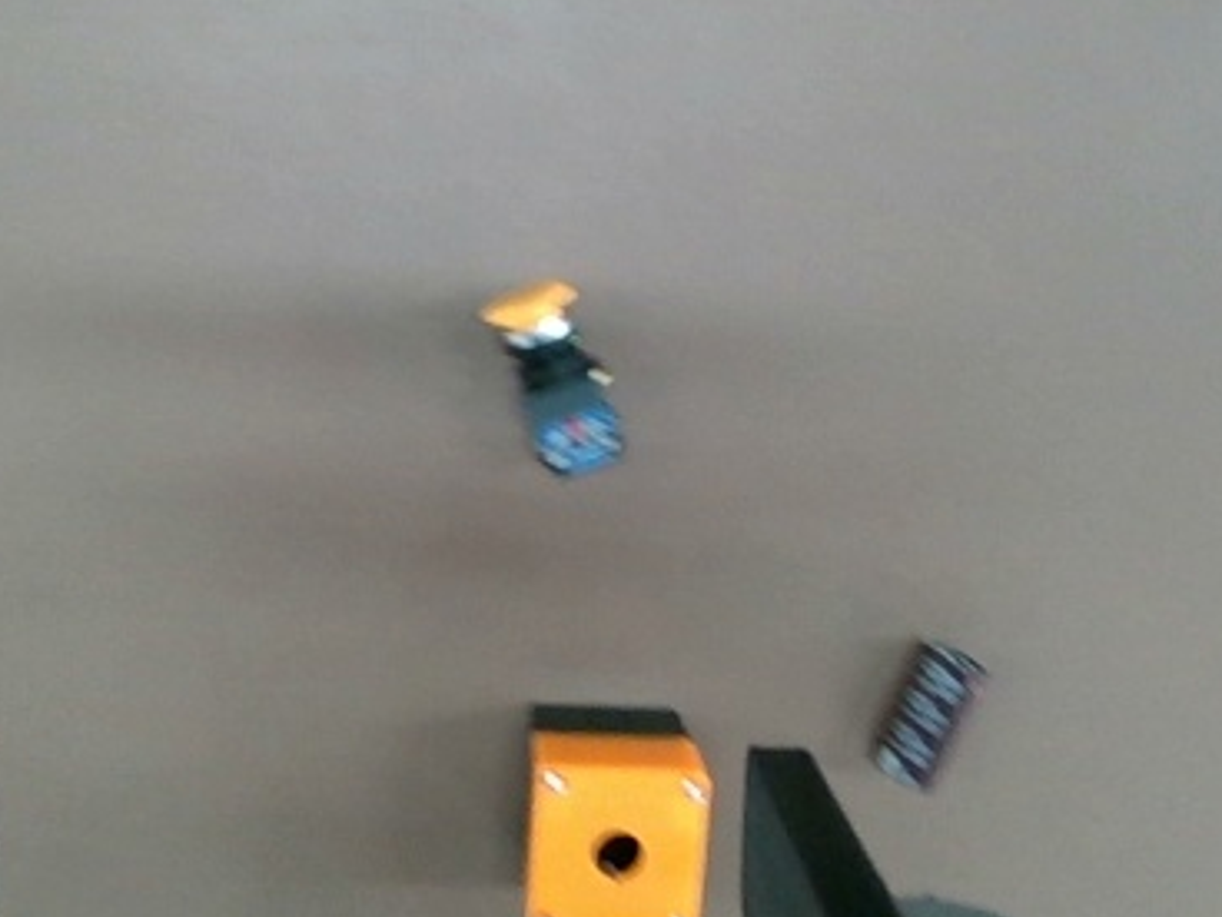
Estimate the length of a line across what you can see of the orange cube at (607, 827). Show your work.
Real size ≈ 7.8 cm
Edge pixels: (525, 823), (707, 832)
Apparent size = √((707 − 525)² + (832 − 823)²) = 182 px
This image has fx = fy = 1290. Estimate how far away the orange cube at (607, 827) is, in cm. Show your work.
Depth = focal length × real size ÷ apparent size = 1290 × 7.8 ÷ 182 = 55.3 cm
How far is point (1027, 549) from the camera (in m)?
0.595
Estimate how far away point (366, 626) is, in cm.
59.4
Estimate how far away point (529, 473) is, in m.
0.586
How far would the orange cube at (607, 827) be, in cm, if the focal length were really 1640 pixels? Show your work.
Depth = focal length × real size ÷ apparent size = 1640 × 7.8 ÷ 182 = 70.3 cm
